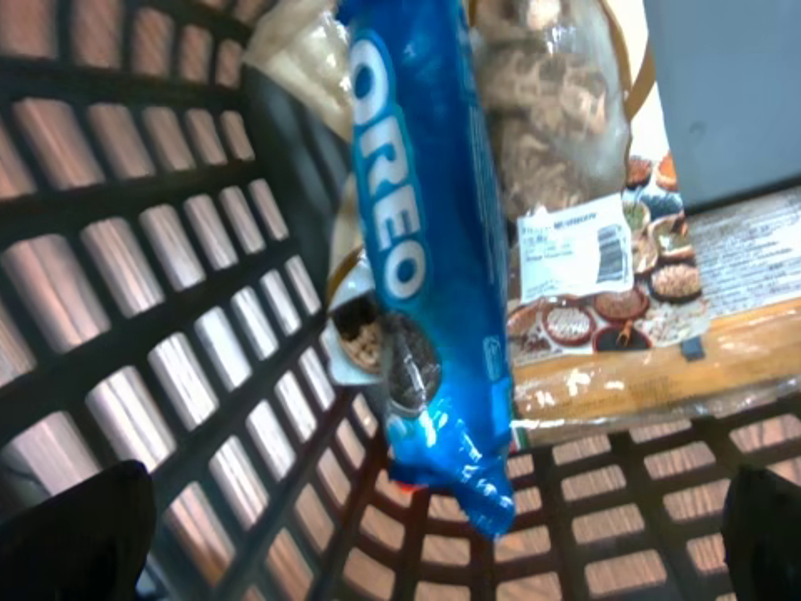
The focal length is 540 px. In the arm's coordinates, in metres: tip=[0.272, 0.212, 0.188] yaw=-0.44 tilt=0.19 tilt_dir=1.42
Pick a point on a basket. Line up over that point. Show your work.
Basket: at (119, 174)
Spot straight below the gripper: (442, 334)
Offset right in the picture ≈ -0.105 m
Offset up in the picture ≈ 0.050 m
Picture right, in the arm's axes = (cos(yaw), sin(yaw)) = (cos(-0.44), sin(-0.44)) = (0.905, -0.426)
Picture up, in the arm's axes = (-sin(yaw), cos(yaw)) = (0.426, 0.905)
Move = offset right × picture right + offset up × picture up = -0.105 × (0.905, -0.426) + 0.050 × (0.426, 0.905) = (-0.074, 0.090) m
Goal = tip + move = (0.272, 0.212) + (-0.074, 0.090) = (0.198, 0.302) m
Length of the move = √((-0.074)² + 0.090²) = 0.117 m
Already lined up (within 0.02 m)? 0.117 ≥ 0.02, so no
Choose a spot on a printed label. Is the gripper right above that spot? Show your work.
Printed label: at (564, 236)
Spot straight below the gripper: (442, 334)
Offset right in the picture ≈ 0.044 m
Offset up in the picture ≈ 0.028 m
Picture right, in the arm's axes = (cos(yaw), sin(yaw)) = (cos(-0.44), sin(-0.44)) = (0.905, -0.426)
Picture up, in the arm's axes = (-sin(yaw), cos(yaw)) = (0.426, 0.905)
Move = offset right × picture right + offset up × picture up = 0.044 × (0.905, -0.426) + 0.028 × (0.426, 0.905) = (0.052, 0.007) m
Goal = tip + move = (0.272, 0.212) + (0.052, 0.007) = (0.324, 0.219) m
Length of the move = √(0.052² + 0.007²) = 0.052 m
Lined up (within 0.02 m)? 0.052 ≥ 0.02, so no
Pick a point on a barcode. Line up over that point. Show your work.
Barcode: at (613, 249)
Spot straight below the gripper: (442, 334)
Offset right in the picture ≈ 0.065 m
Offset up in the picture ≈ 0.022 m
Picture right, in the arm's axes = (cos(yaw), sin(yaw)) = (cos(-0.44), sin(-0.44)) = (0.905, -0.426)
Picture up, in the arm's axes = (-sin(yaw), cos(yaw)) = (0.426, 0.905)
Move = offset right × picture right + offset up × picture up = 0.065 × (0.905, -0.426) + 0.022 × (0.426, 0.905) = (0.068, -0.008) m
Goal = tip + move = (0.272, 0.212) + (0.068, -0.008) = (0.340, 0.204) m
Length of the move = √(0.068² + (-0.008)²) = 0.068 m
Already lined up (within 0.02 m)? 0.068 ≥ 0.02, so no
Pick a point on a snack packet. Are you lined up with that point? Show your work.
Snack packet: at (431, 216)
Spot straight below the gripper: (442, 334)
Offset right in the picture ≈ -0.004 m
Offset up in the picture ≈ 0.038 m
Picture right, in the arm's axes = (cos(yaw), sin(yaw)) = (cos(-0.44), sin(-0.44)) = (0.905, -0.426)
Picture up, in the arm's axes = (-sin(yaw), cos(yaw)) = (0.426, 0.905)
Move = offset right × picture right + offset up × picture up = -0.004 × (0.905, -0.426) + 0.038 × (0.426, 0.905) = (0.013, 0.036) m
Goal = tip + move = (0.272, 0.212) + (0.013, 0.036) = (0.285, 0.248) m
Length of the move = √(0.013² + 0.036²) = 0.038 m
Lined up (within 0.02 m)? 0.038 ≥ 0.02, so no
